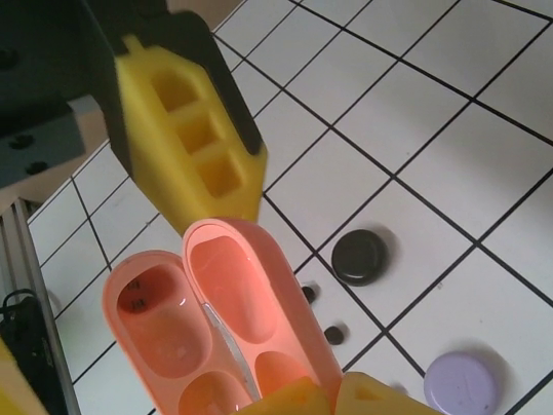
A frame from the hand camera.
A grasp on the black case at 360,256 requires a jaw opening of about 4.8 centimeters.
